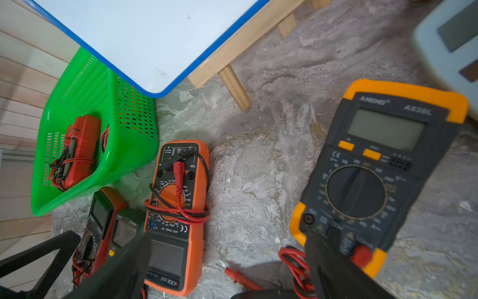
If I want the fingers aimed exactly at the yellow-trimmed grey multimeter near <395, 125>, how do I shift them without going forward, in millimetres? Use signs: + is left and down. [-125, -46]
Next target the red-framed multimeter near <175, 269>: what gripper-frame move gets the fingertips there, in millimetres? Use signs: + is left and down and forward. [65, 122, 54]
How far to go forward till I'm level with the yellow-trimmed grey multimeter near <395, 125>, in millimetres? 58
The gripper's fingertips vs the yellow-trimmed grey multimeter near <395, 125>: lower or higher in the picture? lower
